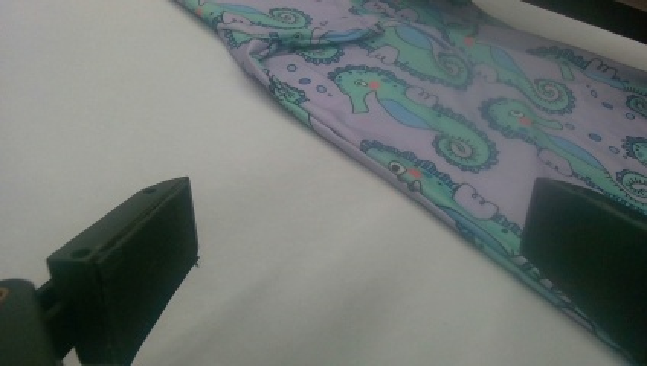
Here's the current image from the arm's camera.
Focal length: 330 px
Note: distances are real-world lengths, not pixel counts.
What is the Euclidean distance between the spot at (38, 19) and the spot at (28, 66)?
Answer:
Approx. 6.6 cm
How far apart are the spot at (17, 235) and the spot at (559, 348) in real space, point to point?
Answer:
Approx. 21.2 cm
For this photo, is the spot at (403, 61) or the spot at (518, 346) closer to the camera?
Answer:
The spot at (518, 346)
Need the closer of the spot at (28, 66) and the spot at (17, 235) to the camera.
Answer:
The spot at (17, 235)
